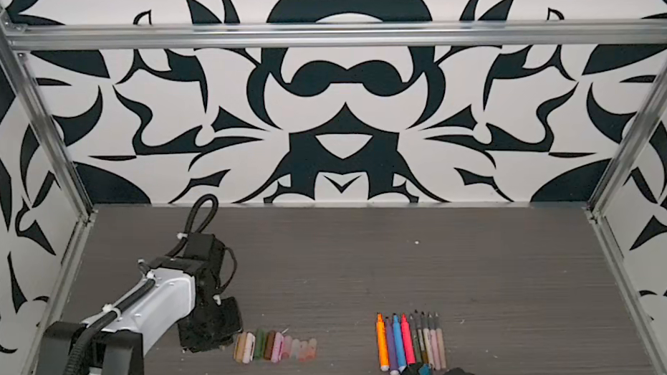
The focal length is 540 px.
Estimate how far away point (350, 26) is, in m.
0.940
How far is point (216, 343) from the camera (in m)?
0.875
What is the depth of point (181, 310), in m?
0.688
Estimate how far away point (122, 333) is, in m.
0.520
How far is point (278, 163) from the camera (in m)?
1.193
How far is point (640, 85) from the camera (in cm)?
104.7
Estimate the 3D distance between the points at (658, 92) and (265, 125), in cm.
76.0
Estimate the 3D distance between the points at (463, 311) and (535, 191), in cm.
39.7
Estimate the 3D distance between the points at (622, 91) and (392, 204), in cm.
50.8
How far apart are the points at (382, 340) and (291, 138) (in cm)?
46.4
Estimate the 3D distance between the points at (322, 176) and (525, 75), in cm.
45.8
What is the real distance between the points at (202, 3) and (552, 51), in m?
0.636
